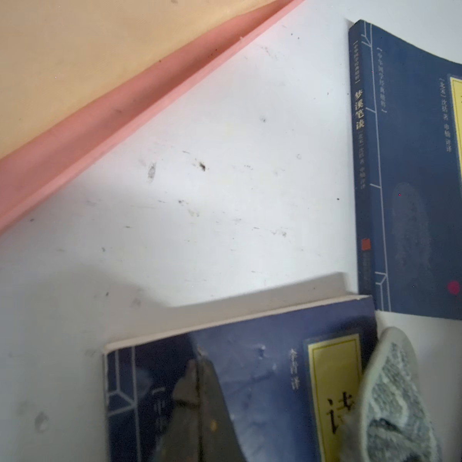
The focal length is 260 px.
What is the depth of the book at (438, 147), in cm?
17.8
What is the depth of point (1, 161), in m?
0.090
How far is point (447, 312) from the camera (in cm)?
15.8
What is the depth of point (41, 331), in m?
0.088
